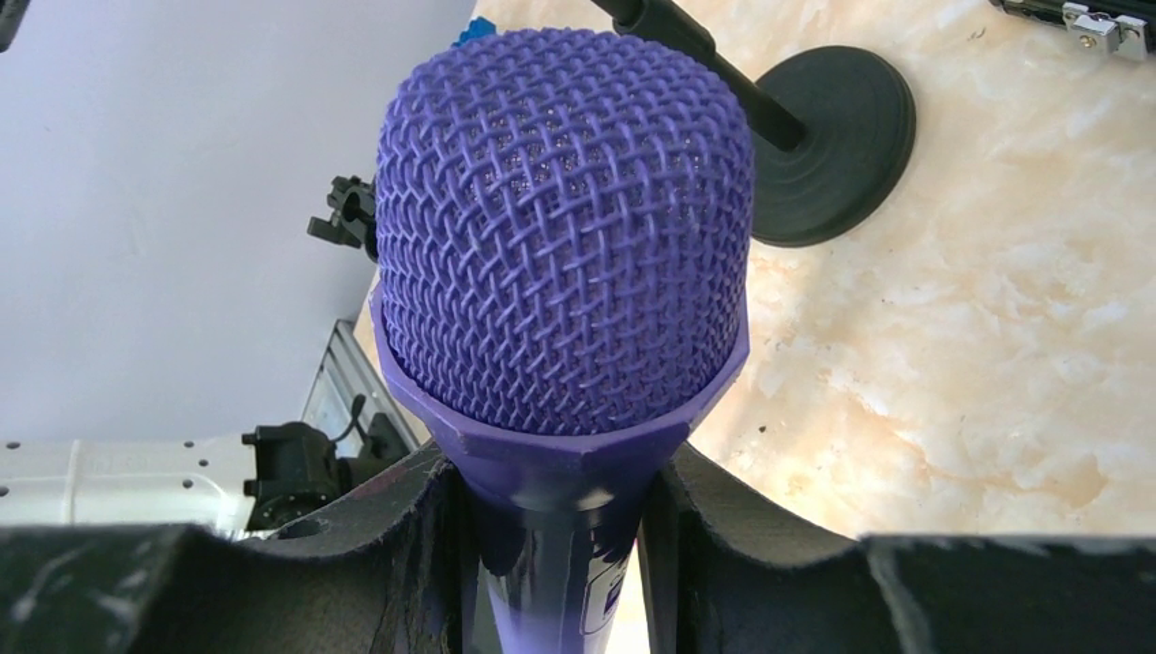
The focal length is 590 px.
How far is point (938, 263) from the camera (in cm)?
27.0
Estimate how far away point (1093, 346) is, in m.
0.225
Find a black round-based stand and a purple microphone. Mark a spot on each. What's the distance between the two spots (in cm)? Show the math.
Black round-based stand: pixel (825, 183), depth ≈ 30.4 cm
Purple microphone: pixel (567, 156), depth ≈ 5.9 cm
Offset across the image ≈ 14.2 cm
Depth offset = 30.4 - 5.9 = 24.5 cm
Distance = √(offset across the image² + depth offset²) = √(14.2² + 24.5²) = 28.3 cm
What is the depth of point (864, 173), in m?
0.290
